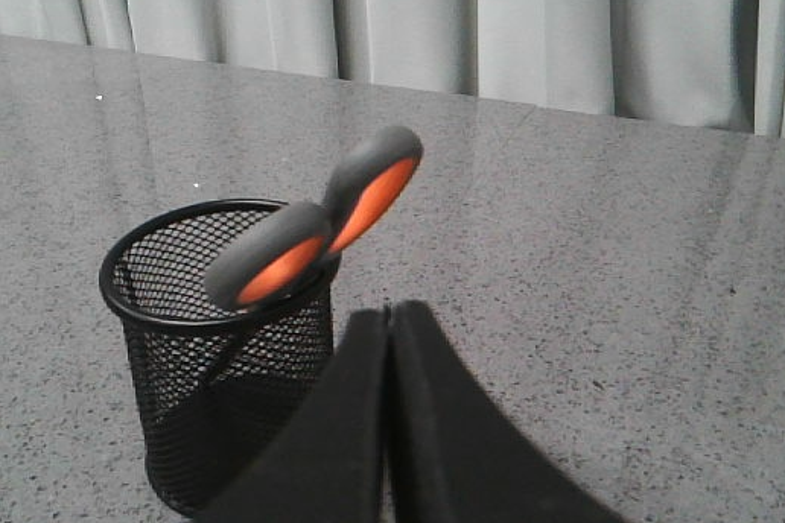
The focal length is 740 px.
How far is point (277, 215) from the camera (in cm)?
20.3
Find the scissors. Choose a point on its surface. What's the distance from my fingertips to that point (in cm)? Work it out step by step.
Where the fingertips would meet: pixel (398, 361), depth ≈ 11.7 cm
Scissors: pixel (257, 272), depth ≈ 20.2 cm
Forward = object depth - fingertip depth = 20.2 - 11.7 = 8.5 cm
Right of the fingertips ≈ -3.7 cm
Down from the fingertips ≈ -0.1 cm
Total distance = √(forward² + right² + down²) = √(8.5² + (-3.7)² + (-0.1)²) = 9.3 cm
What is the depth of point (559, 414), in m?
0.34
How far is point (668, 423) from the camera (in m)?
0.33
